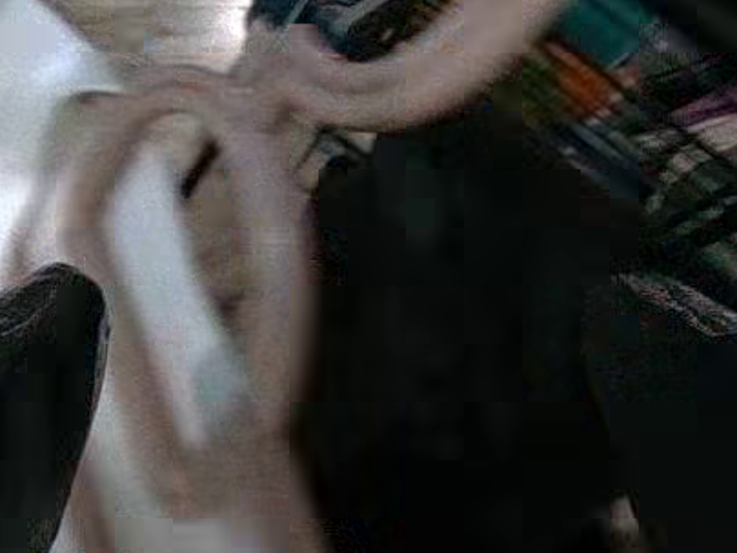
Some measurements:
Q: Quick one: depth of the surface at (714, 488)?
A: Approximately 0.079 metres.
Q: Is the surface at (102, 321) or the surface at (705, 448) the nearer one?
A: The surface at (705, 448).
Q: please estimate depth for the surface at (636, 388)
A: Approximately 0.094 metres.
Q: how far away is the surface at (723, 424) from the camera in this shot
A: Approximately 0.076 metres.
